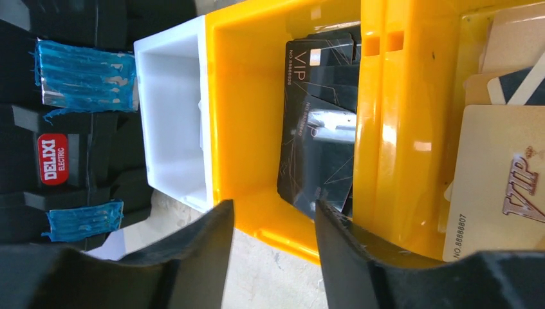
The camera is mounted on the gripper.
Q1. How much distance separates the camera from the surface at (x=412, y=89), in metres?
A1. The surface at (x=412, y=89) sits 0.106m from the camera.

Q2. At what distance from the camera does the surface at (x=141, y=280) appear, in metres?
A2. Seen from the camera, the surface at (x=141, y=280) lies at a depth of 0.046m.

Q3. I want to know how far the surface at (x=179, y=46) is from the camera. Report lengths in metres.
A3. The surface at (x=179, y=46) sits 0.233m from the camera.

